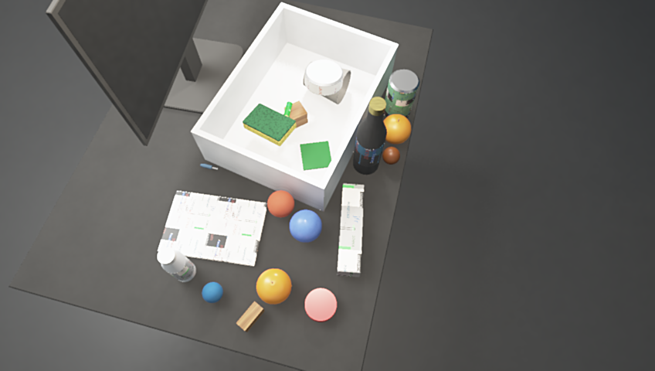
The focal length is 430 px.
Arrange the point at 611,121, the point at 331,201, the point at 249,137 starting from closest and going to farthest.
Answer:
the point at 331,201, the point at 249,137, the point at 611,121

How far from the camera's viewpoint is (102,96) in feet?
5.891

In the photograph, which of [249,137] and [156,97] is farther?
[249,137]

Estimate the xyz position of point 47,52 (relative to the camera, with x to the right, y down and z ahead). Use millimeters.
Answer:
(-1221, -581, 1889)

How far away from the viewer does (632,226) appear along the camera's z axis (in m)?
1.587

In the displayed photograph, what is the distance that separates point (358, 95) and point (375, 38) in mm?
142

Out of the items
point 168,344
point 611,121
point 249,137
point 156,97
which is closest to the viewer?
point 156,97

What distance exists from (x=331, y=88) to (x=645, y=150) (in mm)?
1482

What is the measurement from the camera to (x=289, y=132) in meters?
0.944

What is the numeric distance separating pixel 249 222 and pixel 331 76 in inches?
14.22

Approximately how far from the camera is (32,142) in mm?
1699

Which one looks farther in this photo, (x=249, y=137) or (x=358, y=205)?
(x=249, y=137)

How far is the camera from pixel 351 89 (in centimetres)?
107.8

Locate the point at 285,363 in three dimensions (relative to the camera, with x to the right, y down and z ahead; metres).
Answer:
(-0.079, 0.335, 0.814)

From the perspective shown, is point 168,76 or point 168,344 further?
point 168,344

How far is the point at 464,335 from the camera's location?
4.653 feet

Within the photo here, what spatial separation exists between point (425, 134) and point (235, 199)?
102.1 cm

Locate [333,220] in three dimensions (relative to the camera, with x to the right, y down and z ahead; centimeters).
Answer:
(1.3, 7.6, 93.5)

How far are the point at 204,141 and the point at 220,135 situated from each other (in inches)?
3.86

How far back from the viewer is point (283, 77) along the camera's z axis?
1090mm

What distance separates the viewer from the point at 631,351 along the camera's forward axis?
55.32 inches

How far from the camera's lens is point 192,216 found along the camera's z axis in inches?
36.37

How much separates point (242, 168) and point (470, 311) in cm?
95.9
